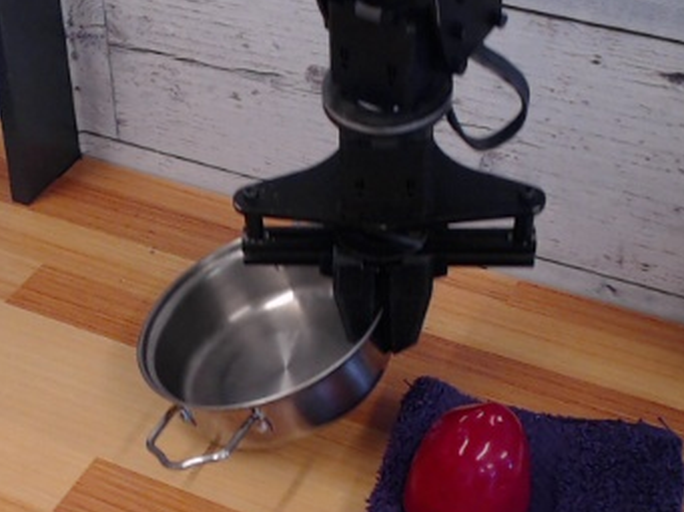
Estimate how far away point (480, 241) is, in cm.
41.8
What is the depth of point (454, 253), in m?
0.421
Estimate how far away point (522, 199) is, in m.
0.403
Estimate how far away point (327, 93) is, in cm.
37.4
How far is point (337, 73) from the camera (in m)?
0.366
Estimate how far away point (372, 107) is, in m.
0.368
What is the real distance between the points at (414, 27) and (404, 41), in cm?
0.5
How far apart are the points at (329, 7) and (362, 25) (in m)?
0.012
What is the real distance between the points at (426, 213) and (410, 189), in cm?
1.3
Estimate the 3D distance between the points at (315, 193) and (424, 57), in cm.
7.3
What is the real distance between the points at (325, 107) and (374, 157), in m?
0.023
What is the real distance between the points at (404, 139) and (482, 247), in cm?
6.7
